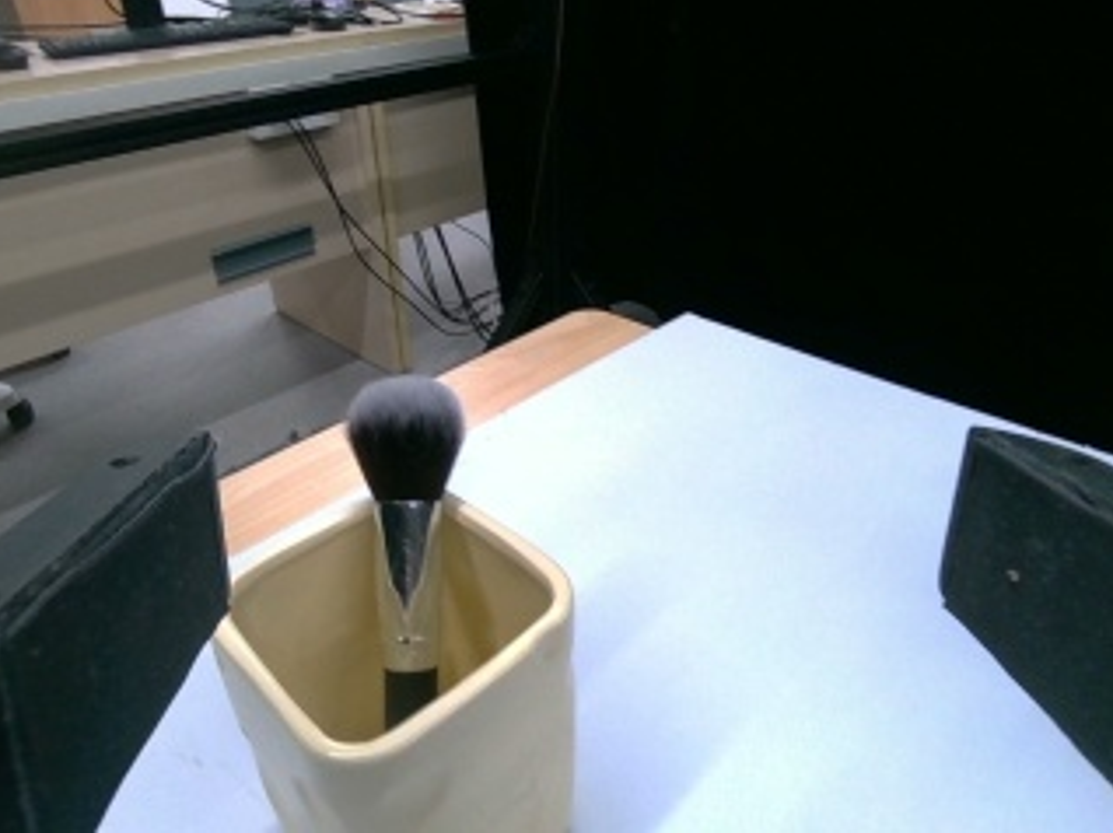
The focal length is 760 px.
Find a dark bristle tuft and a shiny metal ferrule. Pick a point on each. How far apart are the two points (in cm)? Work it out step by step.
Dark bristle tuft: at (404, 421), depth ~ 21.9 cm
Shiny metal ferrule: at (404, 516), depth ~ 22.5 cm
Difference across the image ~ 2.8 cm
Depth difference = 22.5 - 21.9 = 0.6 cm
Total distance = sqrt(difference across the image**2 + depth difference**2) = sqrt(2.8**2 + 0.6**2) = 2.9 cm
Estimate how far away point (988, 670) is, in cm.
30.3
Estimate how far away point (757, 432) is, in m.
0.45
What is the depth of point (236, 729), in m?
0.30
